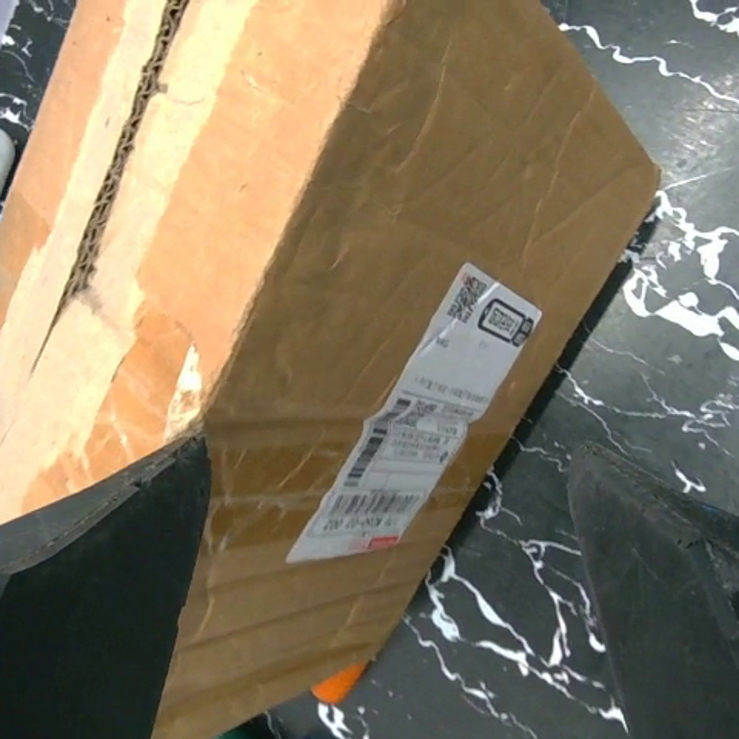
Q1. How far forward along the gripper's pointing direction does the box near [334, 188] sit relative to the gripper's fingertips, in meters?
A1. 0.055 m forward.

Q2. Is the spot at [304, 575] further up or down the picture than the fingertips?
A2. In the picture, the spot at [304, 575] appears further down.

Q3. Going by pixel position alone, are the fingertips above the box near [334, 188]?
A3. No.

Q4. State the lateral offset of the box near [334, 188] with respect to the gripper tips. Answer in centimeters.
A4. 1.3 cm left to line up with the box near [334, 188].

